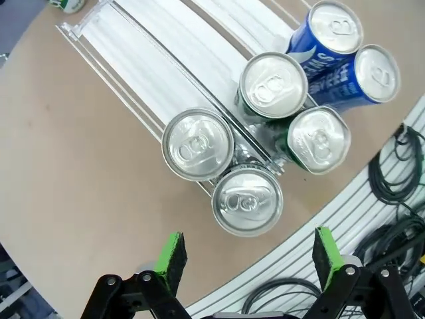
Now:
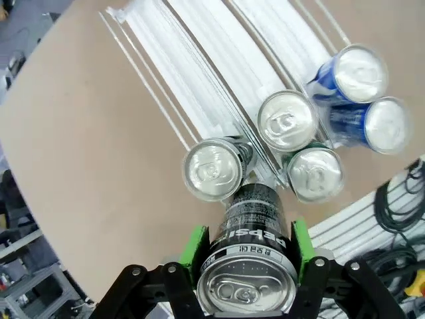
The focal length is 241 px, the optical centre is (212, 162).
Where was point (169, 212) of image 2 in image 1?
[158, 231]
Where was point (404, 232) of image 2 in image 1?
[405, 202]
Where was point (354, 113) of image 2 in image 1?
[337, 72]
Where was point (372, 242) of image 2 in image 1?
[377, 219]
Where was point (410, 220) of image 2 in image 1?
[408, 188]
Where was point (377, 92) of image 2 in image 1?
[357, 40]
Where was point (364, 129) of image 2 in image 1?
[356, 81]
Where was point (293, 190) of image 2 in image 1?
[299, 162]
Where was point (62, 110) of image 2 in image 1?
[28, 142]
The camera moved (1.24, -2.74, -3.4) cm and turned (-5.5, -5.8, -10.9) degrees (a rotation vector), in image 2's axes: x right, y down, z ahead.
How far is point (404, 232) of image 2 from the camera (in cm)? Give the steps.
In image 1: (405, 202)
Lens distortion: too large to triangulate
Estimated depth ~ 43.9 cm
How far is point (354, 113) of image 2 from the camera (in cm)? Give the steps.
In image 1: (337, 72)
Lens distortion: too large to triangulate
Estimated depth ~ 20.2 cm
